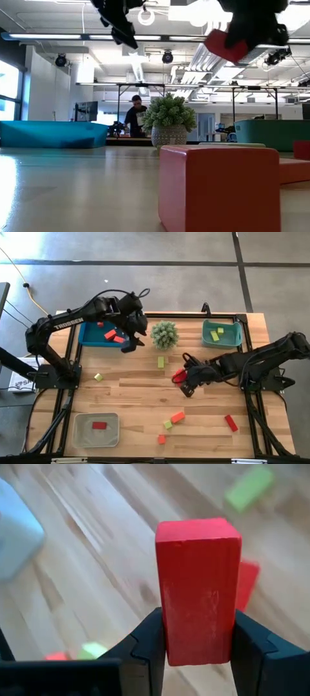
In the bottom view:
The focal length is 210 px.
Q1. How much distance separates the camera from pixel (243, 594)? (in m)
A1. Roughly 0.238 metres.

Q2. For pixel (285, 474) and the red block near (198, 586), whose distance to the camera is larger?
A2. I'd go with pixel (285, 474).

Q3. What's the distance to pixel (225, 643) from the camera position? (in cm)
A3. Roughly 8.6 centimetres from the viewpoint.

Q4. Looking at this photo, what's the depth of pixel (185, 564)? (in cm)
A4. 7.4 centimetres, roughly.

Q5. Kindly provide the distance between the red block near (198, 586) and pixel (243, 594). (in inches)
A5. I'd say 7.2 inches.

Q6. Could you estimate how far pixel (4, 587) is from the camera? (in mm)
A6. Close to 407 millimetres.

